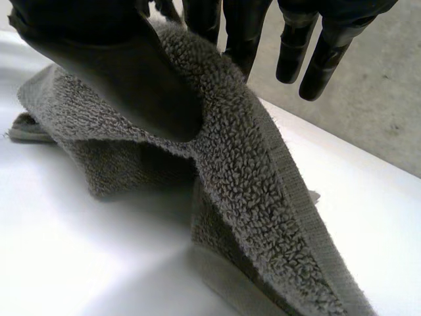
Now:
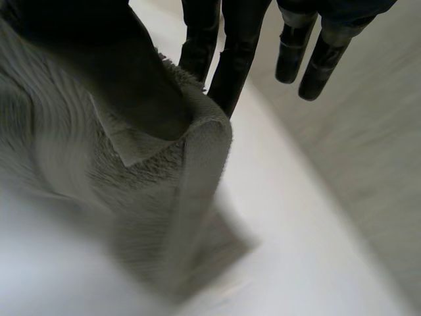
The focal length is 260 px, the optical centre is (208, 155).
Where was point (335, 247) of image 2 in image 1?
[401, 189]
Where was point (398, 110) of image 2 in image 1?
[386, 48]
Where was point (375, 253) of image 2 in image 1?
out of view
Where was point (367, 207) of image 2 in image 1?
[400, 145]
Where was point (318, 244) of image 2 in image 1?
[388, 192]
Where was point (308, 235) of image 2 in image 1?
[375, 187]
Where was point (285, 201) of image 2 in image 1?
[336, 166]
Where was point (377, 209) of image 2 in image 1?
[411, 142]
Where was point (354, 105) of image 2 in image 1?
[343, 61]
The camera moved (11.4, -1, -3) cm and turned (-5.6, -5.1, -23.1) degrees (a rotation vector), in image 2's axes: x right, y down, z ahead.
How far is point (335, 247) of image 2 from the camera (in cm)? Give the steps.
In image 1: (401, 189)
Lens distortion: small
Without the rotation = (401, 189) rotated by (5.6, 5.1, 23.1) degrees = (408, 246)
Disparity in x = 408 - 335 = 73 px
Pixels from centre = 408 - 208 = 200 px
Depth = (focal length · move right - pixels from centre · move ahead) / disparity = (260 · 11.4 - 200 · (-3)) / 73 = (2964 - (-600)) / 73 = 3564 / 73 = 48.8 cm
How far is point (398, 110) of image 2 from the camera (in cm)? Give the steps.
In image 1: (386, 48)
Lens distortion: small
Without the rotation = (386, 48) rotated by (5.6, 5.1, 23.1) degrees = (466, 102)
Disparity in x = 466 - 398 = 68 px
Pixels from centre = 466 - 208 = 258 px
Depth = (focal length · move right - pixels from centre · move ahead) / disparity = (260 · 11.4 - 258 · (-3)) / 68 = (2964 - (-774)) / 68 = 3738 / 68 = 55.0 cm
